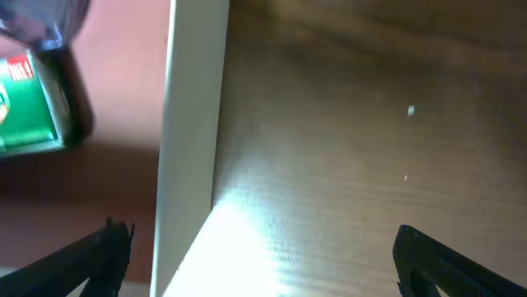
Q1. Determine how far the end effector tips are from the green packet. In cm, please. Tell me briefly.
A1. That's about 15.1 centimetres.

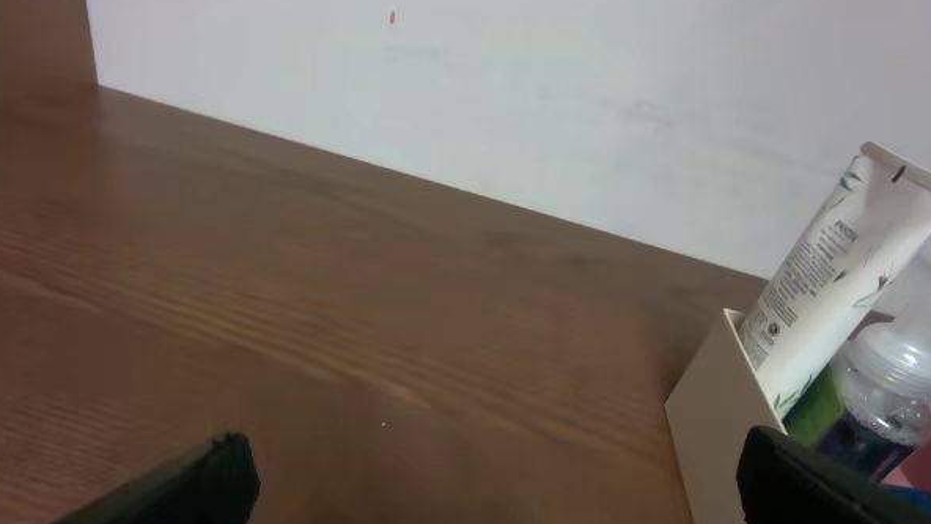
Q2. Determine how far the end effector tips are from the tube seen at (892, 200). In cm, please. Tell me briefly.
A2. That's about 26.0 centimetres.

